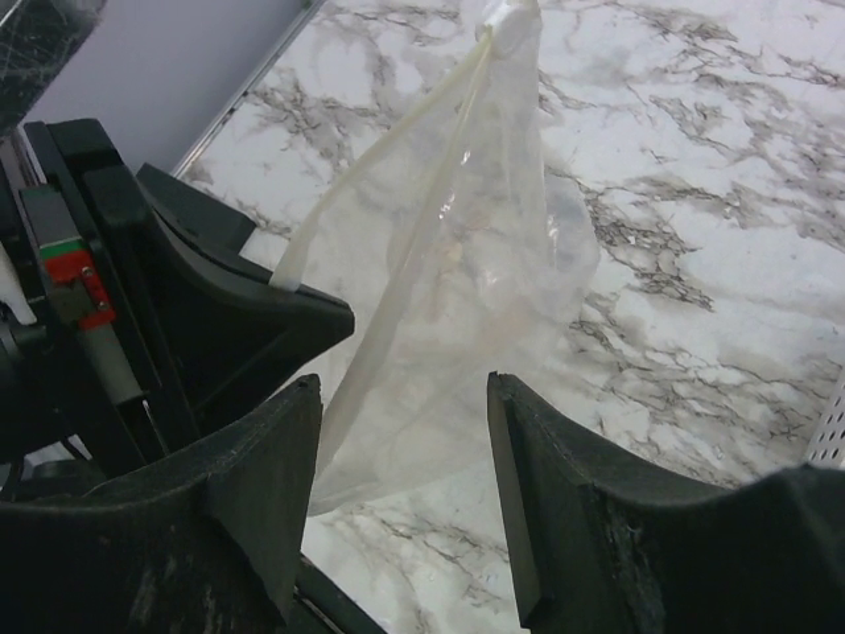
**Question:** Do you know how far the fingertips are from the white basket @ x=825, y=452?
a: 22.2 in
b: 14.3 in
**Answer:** b: 14.3 in

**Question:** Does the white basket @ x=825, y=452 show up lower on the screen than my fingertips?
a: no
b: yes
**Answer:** b: yes

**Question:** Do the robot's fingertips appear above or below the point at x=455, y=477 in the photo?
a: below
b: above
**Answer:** b: above

